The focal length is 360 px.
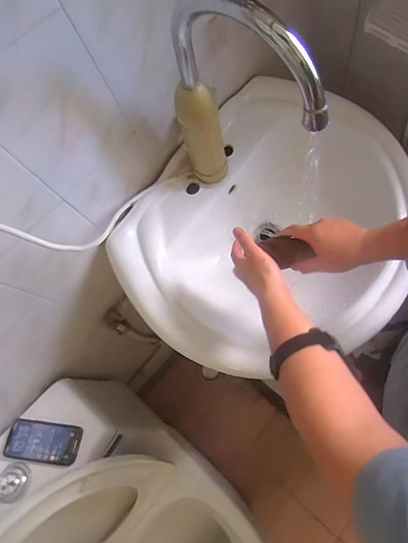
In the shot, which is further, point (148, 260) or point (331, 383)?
point (148, 260)

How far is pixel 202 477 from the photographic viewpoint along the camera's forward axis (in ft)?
3.10

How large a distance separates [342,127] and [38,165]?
1.786ft

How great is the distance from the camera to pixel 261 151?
2.393 ft

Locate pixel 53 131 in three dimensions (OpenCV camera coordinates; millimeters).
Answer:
(-184, -179, 488)

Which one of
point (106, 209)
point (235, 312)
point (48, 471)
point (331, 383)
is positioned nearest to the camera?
point (331, 383)

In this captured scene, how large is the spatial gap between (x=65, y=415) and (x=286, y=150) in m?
0.72

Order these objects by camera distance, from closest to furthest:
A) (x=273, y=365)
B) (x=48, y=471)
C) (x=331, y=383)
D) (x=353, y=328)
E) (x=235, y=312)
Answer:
(x=331, y=383)
(x=273, y=365)
(x=353, y=328)
(x=235, y=312)
(x=48, y=471)

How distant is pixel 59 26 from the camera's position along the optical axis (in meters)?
0.41

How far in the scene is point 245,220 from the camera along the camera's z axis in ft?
2.55

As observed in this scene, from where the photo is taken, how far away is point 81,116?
1.654ft

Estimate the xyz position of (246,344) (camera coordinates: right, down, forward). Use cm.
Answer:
(8.0, 12.5, 61.8)

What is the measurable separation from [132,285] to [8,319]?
0.646ft

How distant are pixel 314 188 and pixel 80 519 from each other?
870 mm

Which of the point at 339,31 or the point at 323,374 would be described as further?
the point at 339,31

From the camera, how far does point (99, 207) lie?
2.067 ft

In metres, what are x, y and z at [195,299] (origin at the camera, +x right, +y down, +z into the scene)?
(-0.008, 0.050, 0.680)

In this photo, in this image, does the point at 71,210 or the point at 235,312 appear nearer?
the point at 71,210

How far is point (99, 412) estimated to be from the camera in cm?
84.7

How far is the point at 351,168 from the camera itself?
703 millimetres

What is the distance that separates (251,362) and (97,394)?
0.49m

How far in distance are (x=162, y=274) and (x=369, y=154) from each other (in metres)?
0.47

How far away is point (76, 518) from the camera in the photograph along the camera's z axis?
32.39 inches
